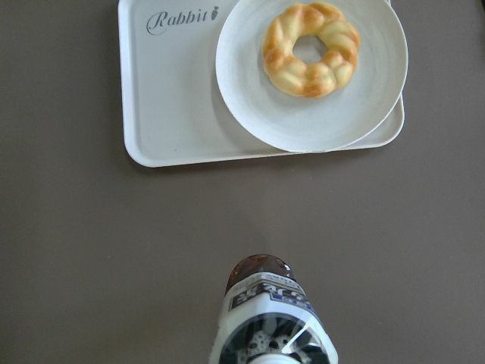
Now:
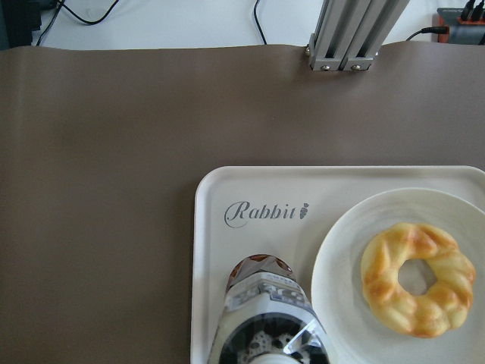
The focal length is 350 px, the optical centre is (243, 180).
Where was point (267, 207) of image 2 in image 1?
[182, 14]
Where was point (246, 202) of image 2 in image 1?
[164, 12]
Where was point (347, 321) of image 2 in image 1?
[255, 98]
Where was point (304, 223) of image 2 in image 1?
[215, 24]
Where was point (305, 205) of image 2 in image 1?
[215, 7]
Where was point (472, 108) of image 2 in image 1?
out of view
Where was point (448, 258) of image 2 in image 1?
[332, 24]
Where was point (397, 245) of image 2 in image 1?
[287, 17]
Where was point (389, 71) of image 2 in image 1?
out of view
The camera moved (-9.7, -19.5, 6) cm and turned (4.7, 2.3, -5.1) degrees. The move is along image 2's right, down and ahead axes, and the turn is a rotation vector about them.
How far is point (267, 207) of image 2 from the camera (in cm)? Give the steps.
Match in image 1: (182, 14)
Lens distortion: small
With the camera's turn undone = (182, 14) rotated by (-4.7, -2.3, 5.1) degrees = (183, 42)
Shift in y = 42 − 207 = -165 px
Pixels from centre = 42 − 180 = -138 px
Depth = (focal length × move down − pixels from centre × move ahead) ÷ shift = (350 × (-19.5) − (-138) × 6) ÷ (-165) = (-6825 − (-828)) ÷ (-165) = -5997 ÷ (-165) = 36.3 cm
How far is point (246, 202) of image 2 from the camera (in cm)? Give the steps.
Match in image 1: (164, 12)
Lens distortion: small
With the camera's turn undone = (164, 12) rotated by (-4.7, -2.3, 5.1) degrees = (166, 38)
Shift in y = 38 − 202 = -164 px
Pixels from centre = 38 − 180 = -142 px
Depth = (focal length × move down − pixels from centre × move ahead) ÷ shift = (350 × (-19.5) − (-142) × 6) ÷ (-164) = (-6825 − (-852)) ÷ (-164) = -5973 ÷ (-164) = 36.4 cm
